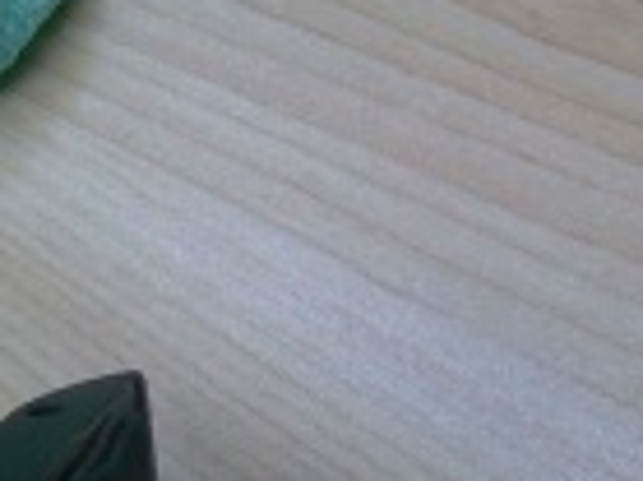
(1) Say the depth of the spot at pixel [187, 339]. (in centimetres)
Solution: 12.0 centimetres or so.
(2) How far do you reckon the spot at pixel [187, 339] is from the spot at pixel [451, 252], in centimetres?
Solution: Just about 3.3 centimetres.
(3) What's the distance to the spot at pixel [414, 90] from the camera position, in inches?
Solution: About 5.4 inches from the camera.
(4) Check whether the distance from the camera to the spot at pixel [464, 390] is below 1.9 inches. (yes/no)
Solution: no
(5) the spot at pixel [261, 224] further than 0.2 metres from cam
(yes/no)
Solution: no
